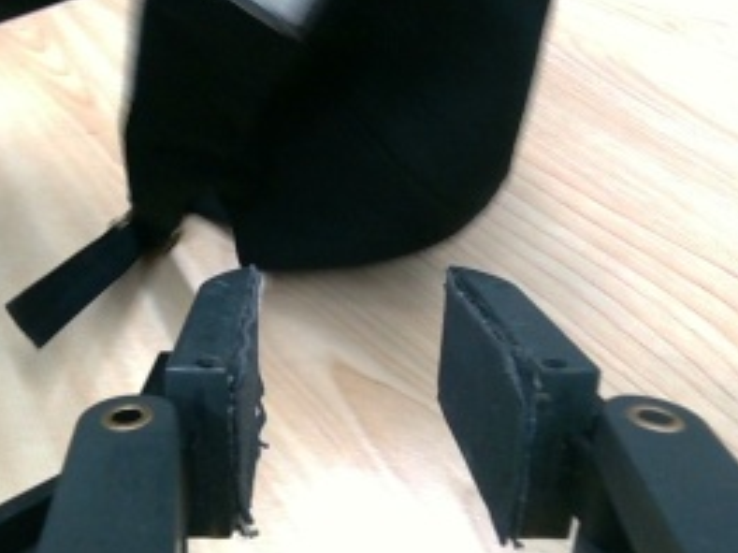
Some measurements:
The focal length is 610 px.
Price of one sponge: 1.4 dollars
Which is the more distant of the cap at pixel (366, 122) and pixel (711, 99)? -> Pixel (711, 99).
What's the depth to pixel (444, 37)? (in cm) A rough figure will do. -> It's 18 cm away.
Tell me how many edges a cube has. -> A cube has twelve edges.
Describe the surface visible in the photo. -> Light wood-grain surface
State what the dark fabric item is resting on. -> The dark fabric item is resting on a light wooden surface.
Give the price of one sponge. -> 1.4 dollars
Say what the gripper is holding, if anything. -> Nothing; its jaws are open
